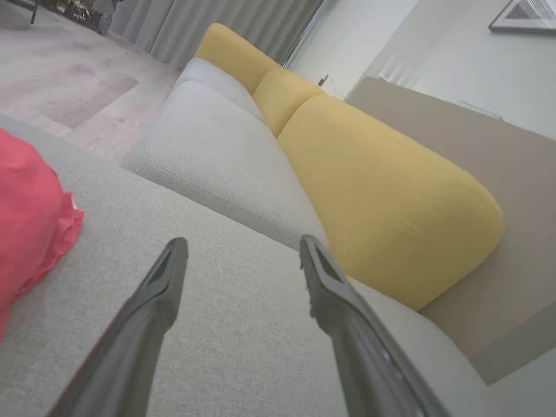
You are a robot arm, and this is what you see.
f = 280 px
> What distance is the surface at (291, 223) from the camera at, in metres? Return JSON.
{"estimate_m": 0.715}
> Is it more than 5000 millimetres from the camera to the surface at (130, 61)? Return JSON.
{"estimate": false}
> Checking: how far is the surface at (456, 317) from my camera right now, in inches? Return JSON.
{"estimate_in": 32.4}
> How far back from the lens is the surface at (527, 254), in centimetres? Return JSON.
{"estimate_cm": 76.6}
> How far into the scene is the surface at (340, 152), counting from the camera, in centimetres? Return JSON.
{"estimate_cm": 106.2}
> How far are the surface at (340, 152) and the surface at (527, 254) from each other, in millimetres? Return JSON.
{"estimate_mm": 594}
